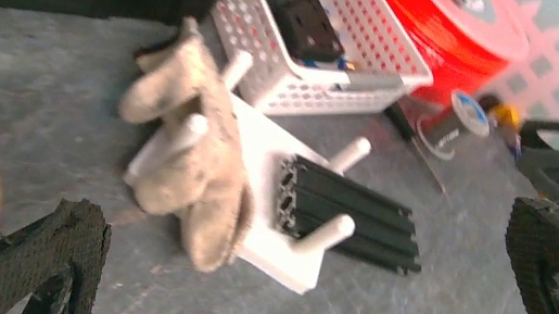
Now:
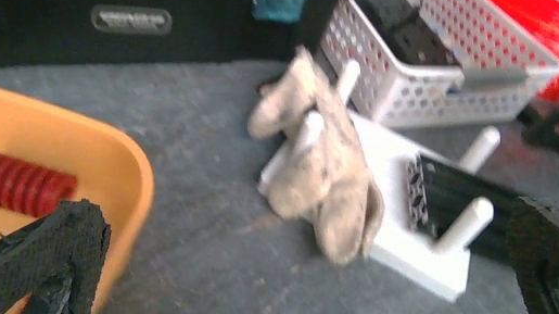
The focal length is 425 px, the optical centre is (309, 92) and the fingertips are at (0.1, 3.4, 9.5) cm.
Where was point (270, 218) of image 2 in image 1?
[135, 213]
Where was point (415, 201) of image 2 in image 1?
[284, 202]
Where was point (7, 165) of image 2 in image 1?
out of view
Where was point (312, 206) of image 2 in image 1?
[182, 206]
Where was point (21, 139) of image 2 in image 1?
out of view
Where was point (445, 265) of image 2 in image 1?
[302, 263]
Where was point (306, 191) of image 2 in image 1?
[179, 192]
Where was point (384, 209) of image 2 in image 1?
[254, 213]
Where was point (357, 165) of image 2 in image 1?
[234, 165]
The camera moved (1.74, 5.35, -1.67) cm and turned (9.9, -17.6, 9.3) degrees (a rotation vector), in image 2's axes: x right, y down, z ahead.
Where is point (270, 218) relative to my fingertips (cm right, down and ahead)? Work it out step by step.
Match in image 1: (135, 213)
Lens distortion: small
Corrected for the turn = (135, 213) rotated by (-9.9, 17.6, -9.3) degrees = (295, 303)
Parallax in y = 303 − 218 = 85 px
Pixels from centre = 303 − 92 = 211 px
Depth = (focal length × move down − pixels from centre × move ahead) / parallax = (425 × 5.35 − 211 × (-1.67)) / 85 = (2273.75 − (-352.37)) / 85 = 2626.12 / 85 = 30.9 cm
Right of the camera = (x − centre x) × depth / focal length = (270 − 309) × 30.9 / 425 = -2.8 cm
Down from the camera = (y − centre y) × depth / focal length = (218 − 92) × 30.9 / 425 = 9.2 cm
Offset = (right, down, depth) − fingertips = (-2.8, 9.2, 30.9) − (0.1, 3.4, 9.5) = (-2.9, 5.8, 21.4) cm
Between the fingers? no
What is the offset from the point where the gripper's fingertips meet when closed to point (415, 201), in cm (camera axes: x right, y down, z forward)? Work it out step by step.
Match in image 1: (284, 202)
Lens distortion: small
Corrected for the turn = (284, 202) rotated by (-9.9, 17.6, -9.3) degrees = (446, 283)
Parallax in y = 283 − 201 = 82 px
Pixels from centre = 283 − 92 = 191 px
Depth = (focal length × move down − pixels from centre × move ahead) / parallax = (425 × 5.35 − 191 × (-1.67)) / 82 = (2273.75 − (-318.97)) / 82 = 2592.72 / 82 = 31.6 cm
Right of the camera = (x − centre x) × depth / focal length = (415 − 309) × 31.6 / 425 = 7.9 cm
Down from the camera = (y − centre y) × depth / focal length = (201 − 92) × 31.6 / 425 = 8.1 cm
Offset = (right, down, depth) − fingertips = (7.9, 8.1, 31.6) − (0.1, 3.4, 9.5) = (7.8, 4.7, 22.1) cm
Between the fingers? no
